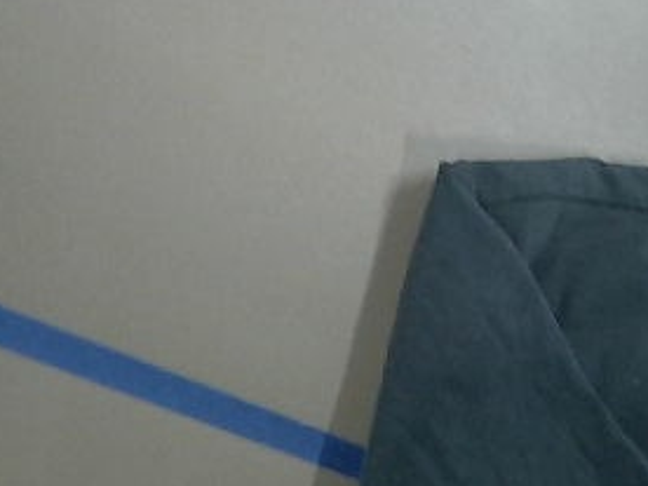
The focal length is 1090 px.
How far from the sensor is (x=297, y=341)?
0.915 feet

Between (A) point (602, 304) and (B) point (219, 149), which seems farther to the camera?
(A) point (602, 304)

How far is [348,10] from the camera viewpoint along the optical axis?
0.960 ft

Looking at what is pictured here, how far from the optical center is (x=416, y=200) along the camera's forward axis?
293 millimetres

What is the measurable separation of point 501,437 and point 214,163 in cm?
10.3

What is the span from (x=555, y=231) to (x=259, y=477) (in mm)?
106

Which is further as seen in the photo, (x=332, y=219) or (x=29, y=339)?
(x=332, y=219)

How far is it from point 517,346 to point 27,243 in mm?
126

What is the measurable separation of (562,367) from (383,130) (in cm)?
8.1

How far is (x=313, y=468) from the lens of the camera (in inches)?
10.88

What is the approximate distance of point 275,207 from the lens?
281 mm

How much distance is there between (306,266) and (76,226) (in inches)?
2.20

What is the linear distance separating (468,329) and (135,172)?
0.305 feet

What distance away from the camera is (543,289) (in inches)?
11.69

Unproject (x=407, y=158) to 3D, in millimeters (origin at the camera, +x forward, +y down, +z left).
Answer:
(293, -22, -22)

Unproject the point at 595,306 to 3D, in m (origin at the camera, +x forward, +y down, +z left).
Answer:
(0.302, 0.018, -0.076)

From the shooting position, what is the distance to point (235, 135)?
28.0 cm

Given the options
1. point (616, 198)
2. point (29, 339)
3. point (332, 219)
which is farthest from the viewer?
point (616, 198)

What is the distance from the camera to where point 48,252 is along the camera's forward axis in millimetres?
265

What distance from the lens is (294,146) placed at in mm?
284

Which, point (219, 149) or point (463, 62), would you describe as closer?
point (219, 149)

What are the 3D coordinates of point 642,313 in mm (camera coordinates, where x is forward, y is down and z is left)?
(306, 20, -91)

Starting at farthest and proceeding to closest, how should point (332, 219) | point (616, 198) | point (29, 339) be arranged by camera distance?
point (616, 198) → point (332, 219) → point (29, 339)
